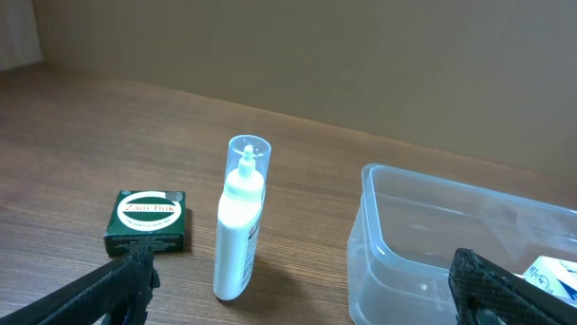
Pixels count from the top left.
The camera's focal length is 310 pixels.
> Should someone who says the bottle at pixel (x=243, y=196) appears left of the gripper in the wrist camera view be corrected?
no
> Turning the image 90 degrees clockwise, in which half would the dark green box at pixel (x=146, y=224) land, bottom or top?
top
